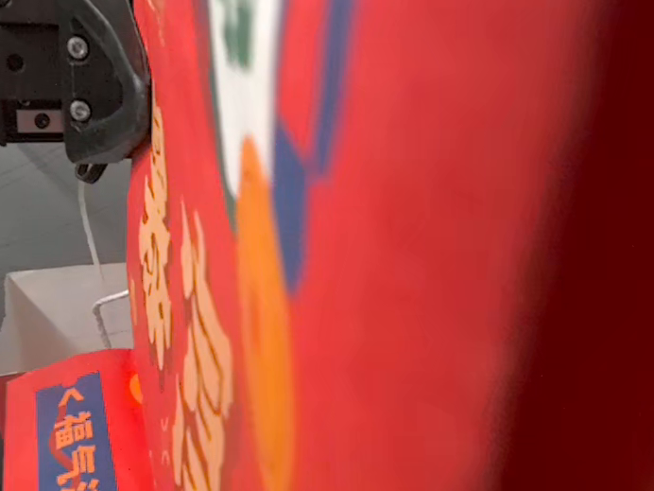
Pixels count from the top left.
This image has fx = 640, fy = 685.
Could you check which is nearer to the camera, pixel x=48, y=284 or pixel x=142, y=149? Pixel x=142, y=149
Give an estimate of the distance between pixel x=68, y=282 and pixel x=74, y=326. Roughly 0.034 m
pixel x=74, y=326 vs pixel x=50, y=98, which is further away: Pixel x=74, y=326
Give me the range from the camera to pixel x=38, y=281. Roughly 0.454 m
